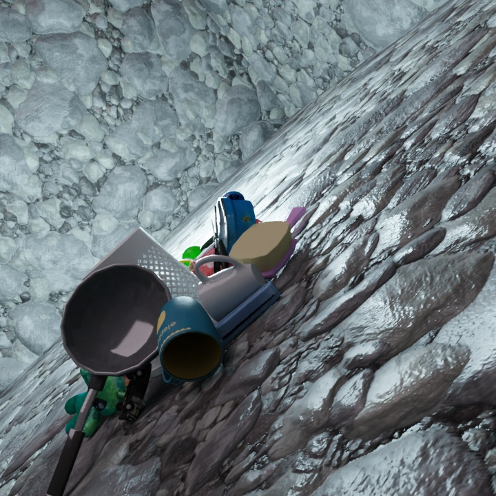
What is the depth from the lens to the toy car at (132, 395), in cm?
95.5
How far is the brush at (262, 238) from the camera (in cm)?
108.6
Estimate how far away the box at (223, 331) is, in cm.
92.8
